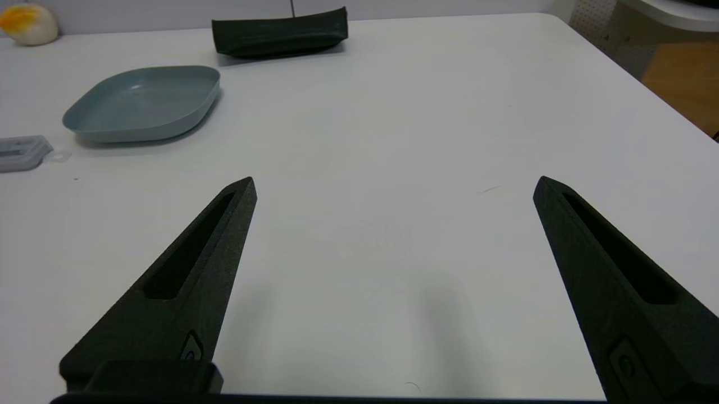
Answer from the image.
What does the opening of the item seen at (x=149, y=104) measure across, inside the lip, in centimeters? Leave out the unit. 13.0
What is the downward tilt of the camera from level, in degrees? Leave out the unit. 43
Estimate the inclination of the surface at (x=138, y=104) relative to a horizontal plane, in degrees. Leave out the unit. 8
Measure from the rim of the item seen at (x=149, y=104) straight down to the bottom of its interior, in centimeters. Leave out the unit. 2.0
